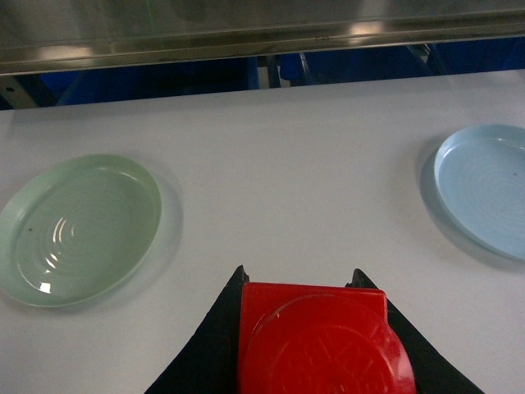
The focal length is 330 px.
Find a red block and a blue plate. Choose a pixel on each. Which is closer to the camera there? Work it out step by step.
Red block: at (320, 340), depth ≈ 6.3 cm
Blue plate: at (484, 189), depth ≈ 37.9 cm
Comparison: 6.3 < 37.9
Answer: red block
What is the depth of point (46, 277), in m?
0.33
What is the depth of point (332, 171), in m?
0.40
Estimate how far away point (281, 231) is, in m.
0.36
